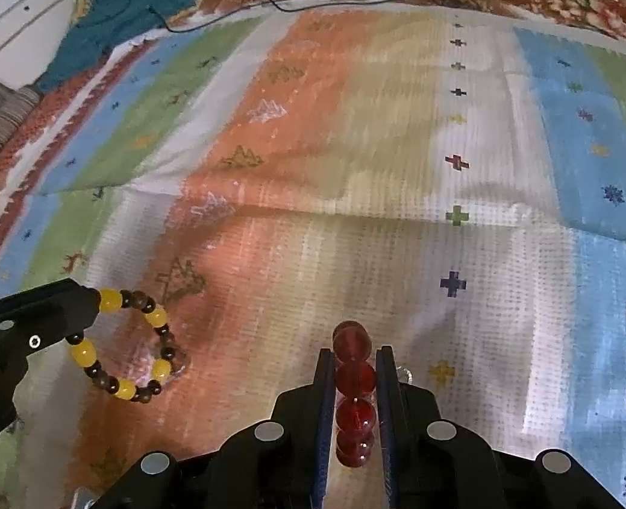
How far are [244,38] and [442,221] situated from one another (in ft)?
1.40

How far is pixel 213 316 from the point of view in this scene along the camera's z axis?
0.25m

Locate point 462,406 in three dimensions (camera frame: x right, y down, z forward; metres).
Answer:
(0.081, 0.083, 0.180)

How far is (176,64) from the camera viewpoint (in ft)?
1.59

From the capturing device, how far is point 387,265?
23.9 centimetres

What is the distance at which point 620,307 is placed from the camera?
0.18 metres

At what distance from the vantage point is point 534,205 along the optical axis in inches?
9.42

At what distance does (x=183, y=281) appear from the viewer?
264mm

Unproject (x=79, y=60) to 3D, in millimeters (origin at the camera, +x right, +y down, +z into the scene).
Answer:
(-525, -422, 611)

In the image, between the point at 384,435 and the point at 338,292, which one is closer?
the point at 384,435

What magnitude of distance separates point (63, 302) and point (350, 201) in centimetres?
20.6

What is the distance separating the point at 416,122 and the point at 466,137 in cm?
4.8

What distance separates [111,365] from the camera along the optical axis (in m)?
0.23

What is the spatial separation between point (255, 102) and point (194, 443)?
1.071 ft

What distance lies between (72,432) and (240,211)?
21.6 centimetres

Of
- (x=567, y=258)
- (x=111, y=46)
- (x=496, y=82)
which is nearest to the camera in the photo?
(x=567, y=258)

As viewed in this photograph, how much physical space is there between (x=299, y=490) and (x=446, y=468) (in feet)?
0.10

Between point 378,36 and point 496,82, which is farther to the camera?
point 378,36

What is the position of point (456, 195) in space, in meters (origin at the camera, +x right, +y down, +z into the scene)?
(0.105, -0.045, 0.256)

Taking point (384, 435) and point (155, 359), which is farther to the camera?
point (155, 359)

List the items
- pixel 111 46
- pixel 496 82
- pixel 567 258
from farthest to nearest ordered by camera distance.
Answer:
pixel 111 46, pixel 496 82, pixel 567 258

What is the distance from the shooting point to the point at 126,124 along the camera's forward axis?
41.7cm

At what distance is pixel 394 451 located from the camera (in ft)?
0.23
